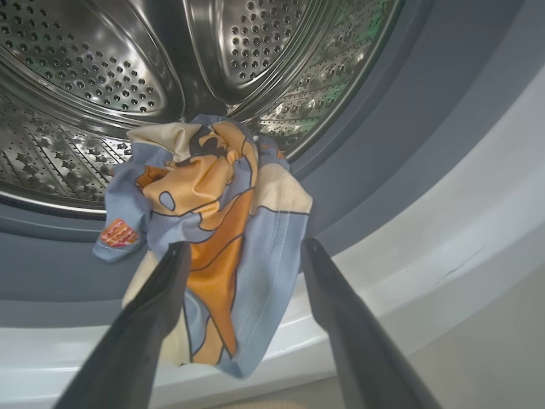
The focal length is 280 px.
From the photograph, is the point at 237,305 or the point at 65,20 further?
the point at 65,20

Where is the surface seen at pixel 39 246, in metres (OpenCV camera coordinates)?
(-0.144, 0.027, 0.158)

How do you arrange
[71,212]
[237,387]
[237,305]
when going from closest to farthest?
[237,305], [71,212], [237,387]

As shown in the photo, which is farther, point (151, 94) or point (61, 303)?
point (151, 94)

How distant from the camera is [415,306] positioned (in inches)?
7.55

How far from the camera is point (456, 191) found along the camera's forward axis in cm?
13.5

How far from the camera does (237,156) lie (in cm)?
15.4

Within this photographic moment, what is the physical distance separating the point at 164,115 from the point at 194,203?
0.319 meters

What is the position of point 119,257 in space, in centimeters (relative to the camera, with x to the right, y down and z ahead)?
(-9.3, 3.2, 16.2)

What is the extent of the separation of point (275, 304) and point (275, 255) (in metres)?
0.022

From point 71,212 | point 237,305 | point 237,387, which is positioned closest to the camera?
point 237,305

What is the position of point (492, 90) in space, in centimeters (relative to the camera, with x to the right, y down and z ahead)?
(7.3, -3.8, 9.3)

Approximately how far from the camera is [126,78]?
1.182 feet

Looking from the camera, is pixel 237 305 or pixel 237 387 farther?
pixel 237 387

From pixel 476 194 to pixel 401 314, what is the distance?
10.1 centimetres

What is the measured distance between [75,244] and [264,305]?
0.430 ft

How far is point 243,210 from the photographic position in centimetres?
14.2

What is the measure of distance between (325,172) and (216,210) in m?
0.062

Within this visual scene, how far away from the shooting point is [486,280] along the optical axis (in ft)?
0.599

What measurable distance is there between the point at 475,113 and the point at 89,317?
20.2 cm

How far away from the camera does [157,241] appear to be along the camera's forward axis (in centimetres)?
14.5

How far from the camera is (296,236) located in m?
0.138

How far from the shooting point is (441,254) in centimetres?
16.9
